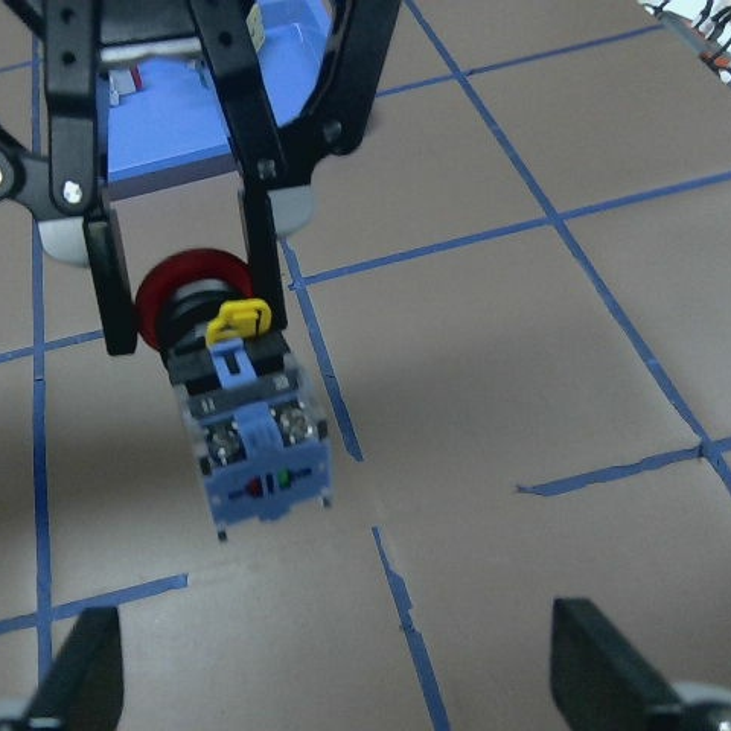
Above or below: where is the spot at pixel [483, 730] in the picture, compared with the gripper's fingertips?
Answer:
below
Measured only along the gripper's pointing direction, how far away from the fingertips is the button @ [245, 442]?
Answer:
0.9 in
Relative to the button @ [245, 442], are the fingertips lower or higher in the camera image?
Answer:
lower
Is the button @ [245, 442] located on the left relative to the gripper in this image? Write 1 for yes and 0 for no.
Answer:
1
